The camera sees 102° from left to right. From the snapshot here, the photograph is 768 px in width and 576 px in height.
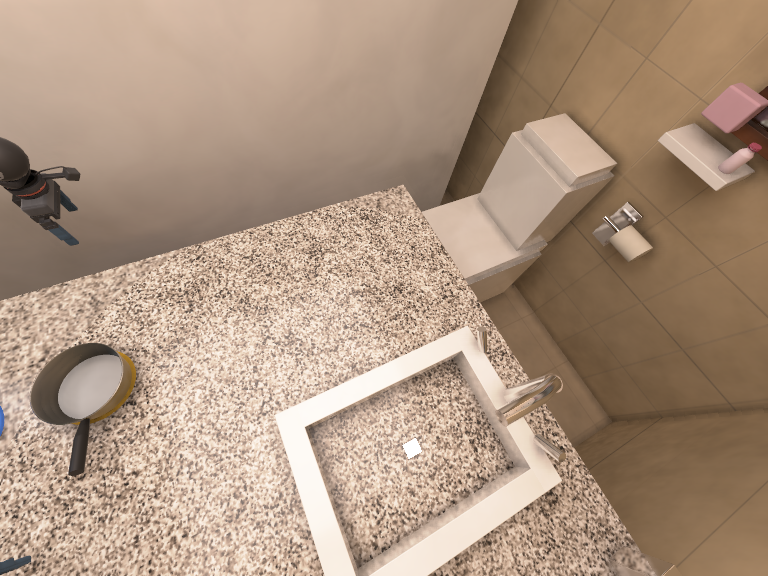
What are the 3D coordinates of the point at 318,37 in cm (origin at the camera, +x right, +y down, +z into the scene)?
(-20.3, -77.6, 96.6)

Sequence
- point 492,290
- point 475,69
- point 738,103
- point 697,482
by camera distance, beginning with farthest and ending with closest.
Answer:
1. point 492,290
2. point 475,69
3. point 697,482
4. point 738,103

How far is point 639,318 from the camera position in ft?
4.402

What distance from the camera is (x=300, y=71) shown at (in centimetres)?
102.6

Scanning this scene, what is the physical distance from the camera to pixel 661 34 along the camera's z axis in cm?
96.8

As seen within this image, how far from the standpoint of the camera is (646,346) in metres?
1.357

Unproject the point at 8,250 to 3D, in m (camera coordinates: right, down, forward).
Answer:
(-1.320, -0.132, 1.097)

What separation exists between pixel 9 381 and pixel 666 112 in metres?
1.958

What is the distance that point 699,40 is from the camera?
0.900 m

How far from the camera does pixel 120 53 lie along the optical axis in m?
0.800

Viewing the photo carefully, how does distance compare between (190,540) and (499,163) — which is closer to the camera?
(190,540)

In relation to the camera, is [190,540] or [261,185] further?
[261,185]

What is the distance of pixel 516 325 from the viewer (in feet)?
6.141

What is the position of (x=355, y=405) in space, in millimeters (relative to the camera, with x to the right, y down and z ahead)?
(-68, 281, 745)

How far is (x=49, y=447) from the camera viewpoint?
0.653 meters

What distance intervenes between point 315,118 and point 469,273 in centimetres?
90.1

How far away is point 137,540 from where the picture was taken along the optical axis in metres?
0.602

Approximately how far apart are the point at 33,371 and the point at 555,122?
1812 mm

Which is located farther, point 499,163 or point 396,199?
point 499,163

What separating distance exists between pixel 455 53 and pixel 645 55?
2.063 ft

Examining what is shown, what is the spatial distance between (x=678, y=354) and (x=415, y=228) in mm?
1195

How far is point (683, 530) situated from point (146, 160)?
1835 mm

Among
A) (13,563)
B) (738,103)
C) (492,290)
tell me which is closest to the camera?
(13,563)
